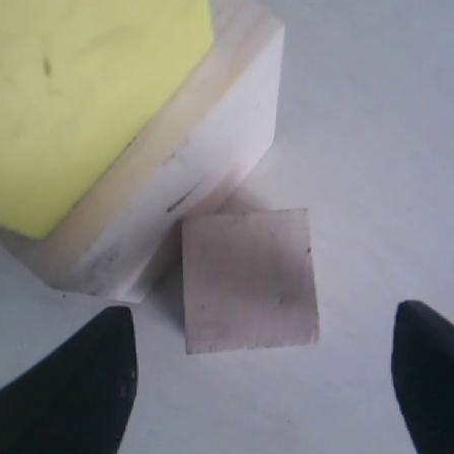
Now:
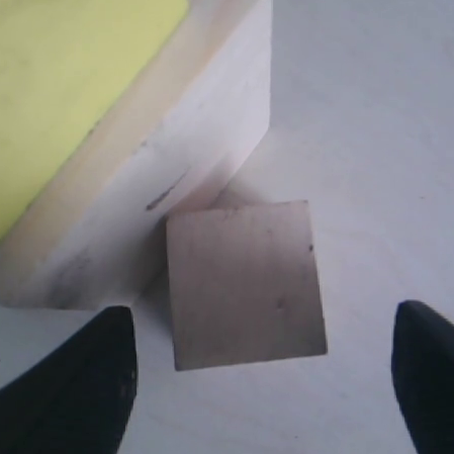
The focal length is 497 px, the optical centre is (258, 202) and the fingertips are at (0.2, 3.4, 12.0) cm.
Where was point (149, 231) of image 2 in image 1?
[166, 230]
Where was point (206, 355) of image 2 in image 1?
[214, 341]
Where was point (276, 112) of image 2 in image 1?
[279, 127]
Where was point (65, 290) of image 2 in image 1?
[96, 279]
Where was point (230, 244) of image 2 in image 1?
[237, 244]
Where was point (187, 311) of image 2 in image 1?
[198, 302]
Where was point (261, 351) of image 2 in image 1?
[262, 339]
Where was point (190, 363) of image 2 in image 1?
[199, 347]
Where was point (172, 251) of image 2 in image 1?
[186, 249]
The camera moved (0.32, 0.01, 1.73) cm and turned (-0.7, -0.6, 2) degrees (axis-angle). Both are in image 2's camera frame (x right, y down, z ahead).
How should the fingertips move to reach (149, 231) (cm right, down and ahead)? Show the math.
In image 1: (166, 230)
Lens distortion: small
Corrected for the turn = (166, 230) rotated by (0.7, 0.6, -2) degrees = (172, 227)
Disparity in x = 172 - 149 = 23 px
Pixels from centre = 172 - 258 = -86 px
Depth = (focal length * move right - pixels from centre * move ahead) / disparity = (497 * 0.32 - (-86) * 1.73) / 23 = (159.04 - (-148.78)) / 23 = 307.82 / 23 = 13.4 cm
Right of the camera = (x - centre x) * depth / focal length = (149 - 258) * 13.4 / 497 = -2.9 cm
Down from the camera = (y - centre y) * depth / focal length = (231 - 202) * 13.4 / 497 = 0.8 cm
From the fingertips = (right, down, depth) - fingertips = (-2.9, 0.8, 13.4) - (0.2, 3.4, 12.0) = (-3.1, -2.6, 1.4) cm
Between the fingers? no
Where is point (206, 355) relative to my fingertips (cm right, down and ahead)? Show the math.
In image 1: (214, 341)
Lens distortion: small
Corrected for the turn = (214, 341) rotated by (0.7, 0.6, -2) degrees = (224, 336)
Disparity in y = 336 - 355 = -19 px
Pixels from centre = 336 - 202 = 134 px
Depth = (focal length * move down - pixels from centre * move ahead) / disparity = (497 * 0.01 - 134 * 1.73) / (-19) = (4.97 - 231.82) / (-19) = -226.85 / (-19) = 11.9 cm
Right of the camera = (x - centre x) * depth / focal length = (206 - 258) * 11.9 / 497 = -1.2 cm
Down from the camera = (y - centre y) * depth / focal length = (355 - 202) * 11.9 / 497 = 3.7 cm
From the fingertips = (right, down, depth) - fingertips = (-1.2, 3.7, 11.9) - (0.2, 3.4, 12.0) = (-1.4, 0.3, -0.1) cm
Between the fingers? yes
